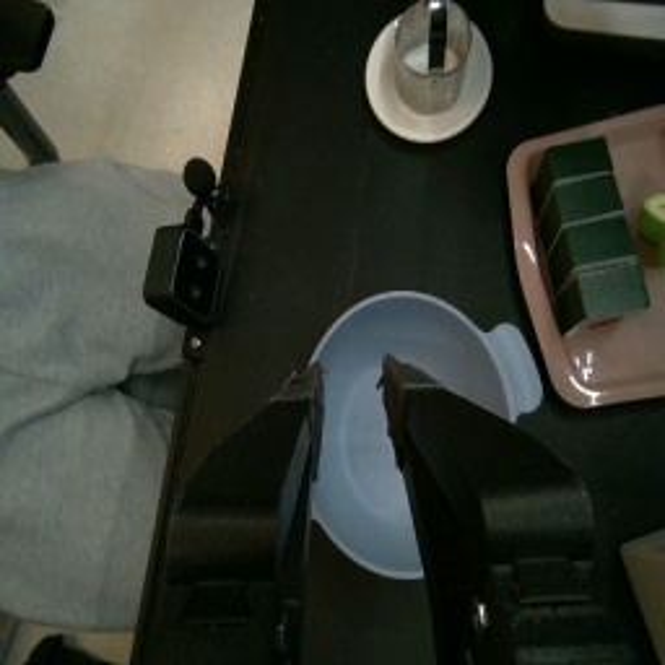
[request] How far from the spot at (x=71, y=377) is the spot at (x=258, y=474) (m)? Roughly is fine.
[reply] Approx. 0.47 metres
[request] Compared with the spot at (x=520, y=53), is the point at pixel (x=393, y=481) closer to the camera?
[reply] Yep
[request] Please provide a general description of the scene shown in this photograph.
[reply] The photograph looks down on a dark table, with black gripper jaws positioned above a pale blue bowl. A pink tray holding a row of dark green blocks is on the right, and a glass stands on a white saucer near the top. A person in light grey trousers is visible on the left, beside the edge of the table.
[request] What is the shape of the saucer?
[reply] The saucer is round.
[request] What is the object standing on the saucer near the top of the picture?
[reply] It is a clear glass vessel.
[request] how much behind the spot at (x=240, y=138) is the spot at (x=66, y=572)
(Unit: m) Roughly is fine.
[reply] Approx. 0.09 metres
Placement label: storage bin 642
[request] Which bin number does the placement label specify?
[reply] Bin 642
